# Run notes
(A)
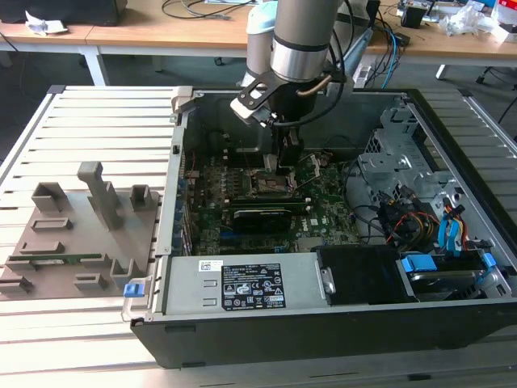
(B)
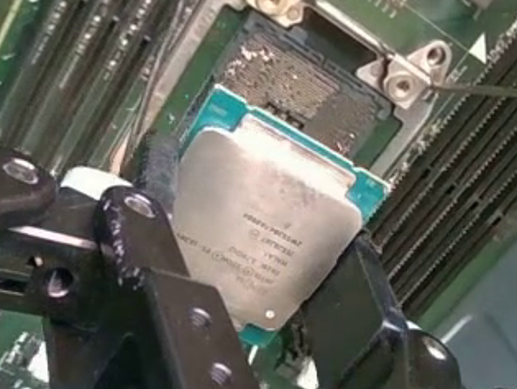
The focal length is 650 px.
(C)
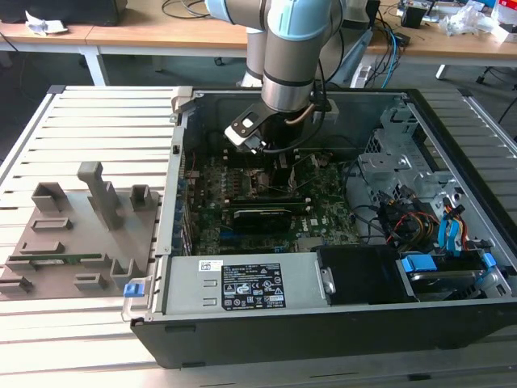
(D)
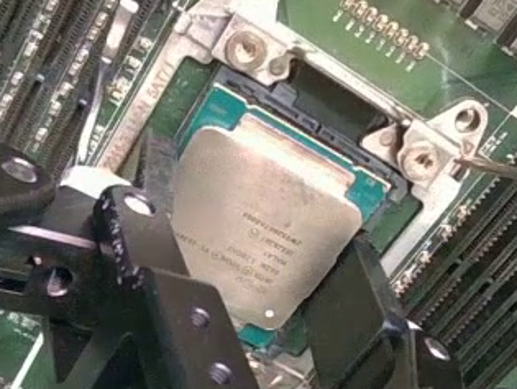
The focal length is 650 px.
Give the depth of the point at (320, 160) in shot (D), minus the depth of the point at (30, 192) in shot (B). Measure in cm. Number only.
5.3
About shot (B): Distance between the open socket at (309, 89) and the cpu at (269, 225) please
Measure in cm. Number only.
6.7
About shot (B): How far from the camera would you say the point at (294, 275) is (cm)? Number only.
15.5
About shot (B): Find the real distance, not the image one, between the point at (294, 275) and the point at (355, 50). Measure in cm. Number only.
8.0
